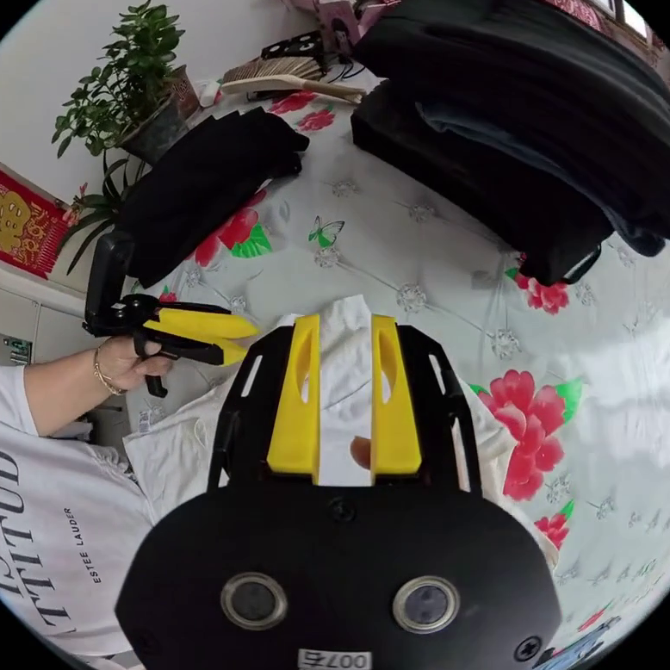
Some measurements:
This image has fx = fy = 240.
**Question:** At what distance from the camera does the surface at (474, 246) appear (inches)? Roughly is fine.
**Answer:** 10

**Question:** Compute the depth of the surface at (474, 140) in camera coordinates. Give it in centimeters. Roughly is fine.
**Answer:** 20

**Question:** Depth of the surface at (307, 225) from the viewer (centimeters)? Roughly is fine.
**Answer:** 33

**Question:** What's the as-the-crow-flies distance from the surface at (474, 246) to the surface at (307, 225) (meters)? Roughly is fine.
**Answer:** 0.23

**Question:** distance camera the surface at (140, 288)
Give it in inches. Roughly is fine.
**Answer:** 16

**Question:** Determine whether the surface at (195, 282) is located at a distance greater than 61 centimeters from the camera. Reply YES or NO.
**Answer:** NO

